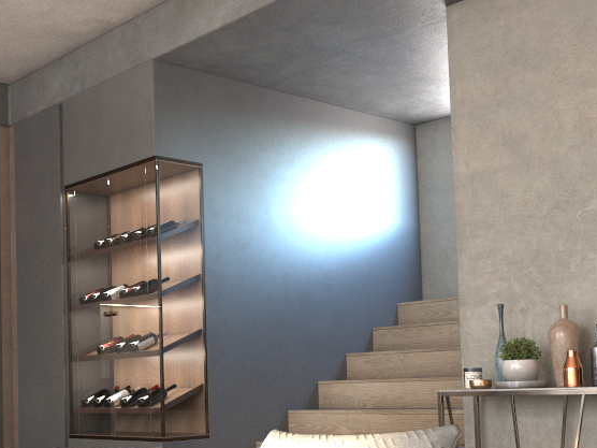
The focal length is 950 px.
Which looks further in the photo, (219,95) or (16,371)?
(16,371)

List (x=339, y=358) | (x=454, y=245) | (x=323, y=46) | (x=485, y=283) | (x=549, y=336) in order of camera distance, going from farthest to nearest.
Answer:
(x=454, y=245) > (x=339, y=358) > (x=323, y=46) > (x=485, y=283) > (x=549, y=336)

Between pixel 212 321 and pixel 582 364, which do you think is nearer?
pixel 582 364

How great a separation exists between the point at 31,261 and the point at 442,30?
305 cm

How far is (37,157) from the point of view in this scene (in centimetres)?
639

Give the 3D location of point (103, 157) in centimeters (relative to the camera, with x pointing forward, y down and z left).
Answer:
(584, -41, 120)

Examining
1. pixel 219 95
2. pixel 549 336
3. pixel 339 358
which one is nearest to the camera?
pixel 549 336

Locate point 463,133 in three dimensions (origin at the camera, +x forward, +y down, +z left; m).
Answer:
(4.86, -0.44, -0.82)

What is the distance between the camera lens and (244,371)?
569 centimetres

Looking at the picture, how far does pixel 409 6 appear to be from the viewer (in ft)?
16.4

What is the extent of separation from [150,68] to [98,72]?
1.85ft

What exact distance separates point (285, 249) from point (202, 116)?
100 cm

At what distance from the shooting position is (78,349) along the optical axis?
19.3 feet

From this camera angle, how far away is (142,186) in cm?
554

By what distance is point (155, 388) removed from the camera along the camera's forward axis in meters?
5.29

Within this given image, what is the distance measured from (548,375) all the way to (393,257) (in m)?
2.55

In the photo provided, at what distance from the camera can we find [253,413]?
18.7 ft

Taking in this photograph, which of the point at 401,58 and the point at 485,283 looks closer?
the point at 485,283

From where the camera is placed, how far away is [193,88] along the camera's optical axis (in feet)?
18.8

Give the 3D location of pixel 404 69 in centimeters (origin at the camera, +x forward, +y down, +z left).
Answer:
(595, -93, -64)

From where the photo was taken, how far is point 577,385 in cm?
399

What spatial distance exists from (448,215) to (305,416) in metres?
1.98

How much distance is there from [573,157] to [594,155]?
98 mm
